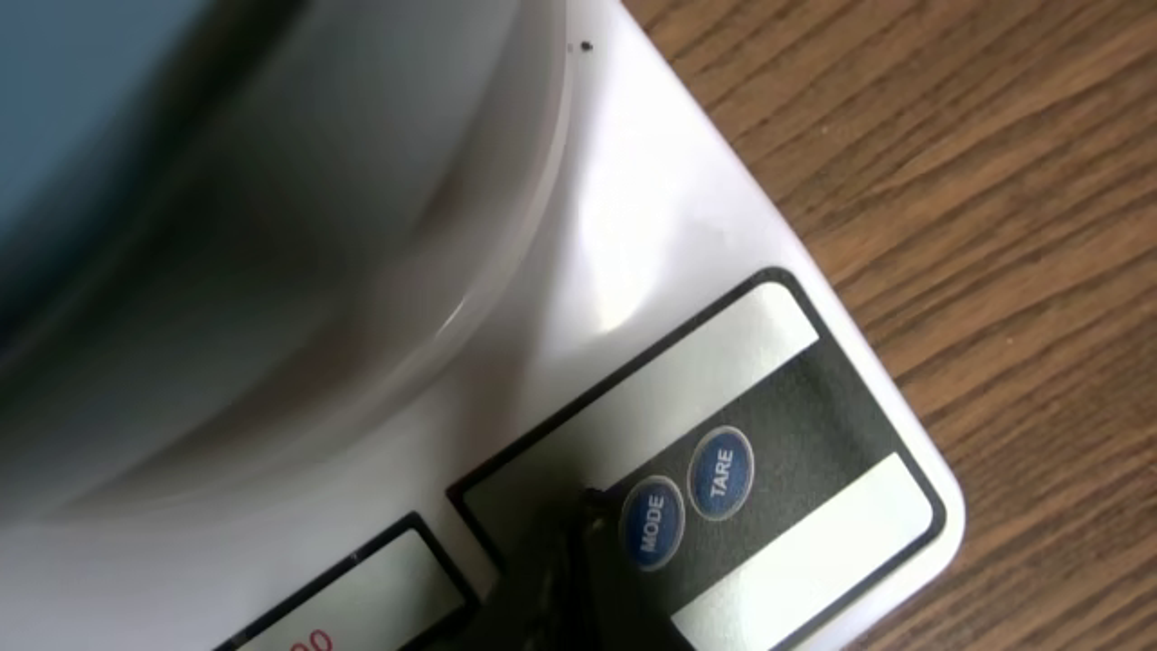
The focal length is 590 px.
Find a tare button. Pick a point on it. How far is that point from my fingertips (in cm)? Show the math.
Where the fingertips would meet: at (574, 535), depth ~ 9.5 cm
Tare button: at (720, 472), depth ~ 9.8 cm
Forward = object depth - fingertip depth = 9.8 - 9.5 = 0.3 cm
Right of the fingertips ~ 2.4 cm
Down from the fingertips ~ -0.9 cm
Total distance = sqrt(forward**2 + right**2 + down**2) = sqrt(0.3**2 + 2.4**2 + (-0.9)**2) = 2.6 cm
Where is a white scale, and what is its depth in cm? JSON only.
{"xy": [669, 335], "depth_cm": 9.8}
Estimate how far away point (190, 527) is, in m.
0.093
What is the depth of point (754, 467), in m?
0.099
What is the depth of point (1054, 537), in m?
0.115
